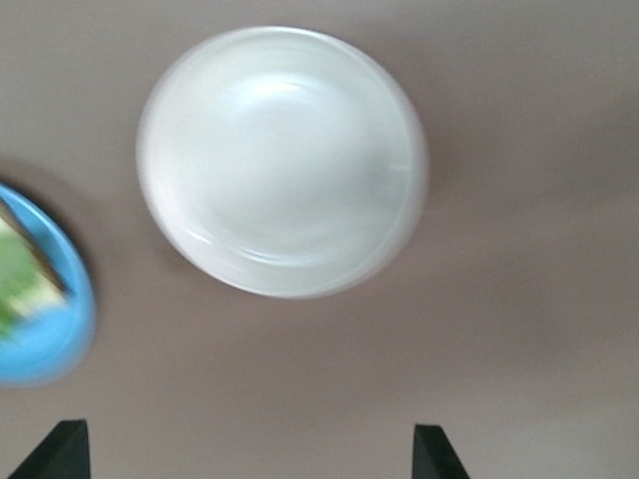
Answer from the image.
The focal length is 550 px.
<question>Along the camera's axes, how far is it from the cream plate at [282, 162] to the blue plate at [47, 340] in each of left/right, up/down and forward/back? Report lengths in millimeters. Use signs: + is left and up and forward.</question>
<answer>+212, -148, +80</answer>
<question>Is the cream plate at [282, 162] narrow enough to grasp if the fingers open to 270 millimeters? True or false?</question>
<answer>true</answer>
